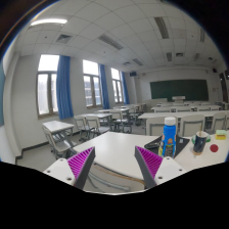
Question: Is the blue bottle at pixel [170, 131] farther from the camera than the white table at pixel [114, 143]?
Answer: No.

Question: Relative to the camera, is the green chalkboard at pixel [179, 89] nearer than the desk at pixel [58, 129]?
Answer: No.

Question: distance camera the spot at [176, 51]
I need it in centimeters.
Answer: 228.8 cm.

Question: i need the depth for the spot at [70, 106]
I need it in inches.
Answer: Its depth is about 106.9 in.

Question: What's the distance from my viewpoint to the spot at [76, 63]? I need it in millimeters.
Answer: It's 2798 mm away.

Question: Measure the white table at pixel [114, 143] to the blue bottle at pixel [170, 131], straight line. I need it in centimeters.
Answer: roughly 41.8 cm

